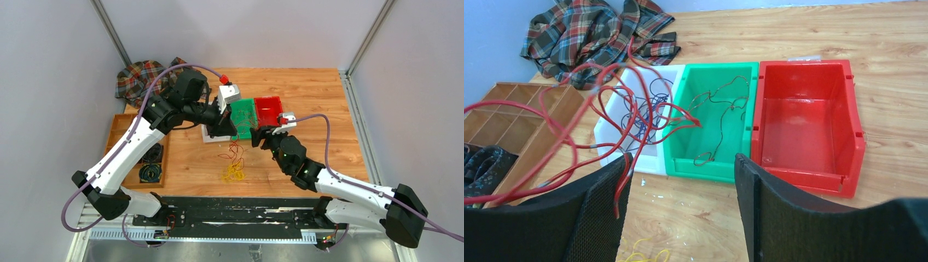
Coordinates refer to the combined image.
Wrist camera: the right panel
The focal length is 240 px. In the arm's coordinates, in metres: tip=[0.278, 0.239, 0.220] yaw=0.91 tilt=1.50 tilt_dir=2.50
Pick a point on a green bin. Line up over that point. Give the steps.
Green bin: at (713, 166)
Where the gripper would land: (729, 234)
Error right in the picture ~ -0.009 m
Error up in the picture ~ 0.078 m
Picture right, in the arm's axes = (cos(yaw), sin(yaw)) = (cos(0.91), sin(0.91)) = (0.614, 0.790)
Picture up, in the arm's axes = (-sin(yaw), cos(yaw)) = (-0.790, 0.614)
Move = error right * picture right + error up * picture up = -0.009 * (0.614, 0.790) + 0.078 * (-0.790, 0.614) = (-0.067, 0.041) m
Goal = tip + move = (0.278, 0.239) + (-0.067, 0.041) = (0.211, 0.280) m
Distance to move = sqrt((-0.067)**2 + 0.041**2) = 0.079 m
Lined up before the move (within 0.02 m)? 0.079 >= 0.02, so no
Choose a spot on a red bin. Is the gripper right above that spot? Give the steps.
Red bin: at (803, 174)
Where the gripper would land: (729, 234)
Error right in the picture ~ 0.101 m
Error up in the picture ~ 0.053 m
Picture right, in the arm's axes = (cos(yaw), sin(yaw)) = (cos(0.91), sin(0.91)) = (0.614, 0.790)
Picture up, in the arm's axes = (-sin(yaw), cos(yaw)) = (-0.790, 0.614)
Move = error right * picture right + error up * picture up = 0.101 * (0.614, 0.790) + 0.053 * (-0.790, 0.614) = (0.020, 0.112) m
Goal = tip + move = (0.278, 0.239) + (0.020, 0.112) = (0.298, 0.351) m
Distance to move = sqrt(0.020**2 + 0.112**2) = 0.114 m
Lined up (within 0.02 m)? 0.114 >= 0.02, so no
